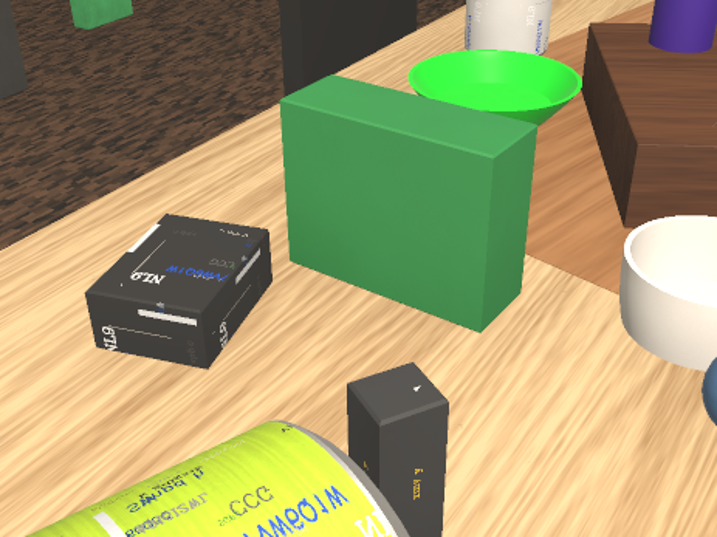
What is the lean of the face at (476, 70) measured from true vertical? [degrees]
41

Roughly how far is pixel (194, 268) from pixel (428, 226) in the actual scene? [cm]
8.4

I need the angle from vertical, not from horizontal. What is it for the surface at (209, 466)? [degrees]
68

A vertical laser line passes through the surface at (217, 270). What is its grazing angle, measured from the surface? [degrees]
90

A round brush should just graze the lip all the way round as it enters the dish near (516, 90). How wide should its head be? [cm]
8.9

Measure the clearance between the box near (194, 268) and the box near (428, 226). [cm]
1.6

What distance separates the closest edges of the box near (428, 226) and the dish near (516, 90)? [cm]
10.8

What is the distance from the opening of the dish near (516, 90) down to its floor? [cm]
1.5

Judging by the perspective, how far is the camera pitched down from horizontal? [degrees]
32

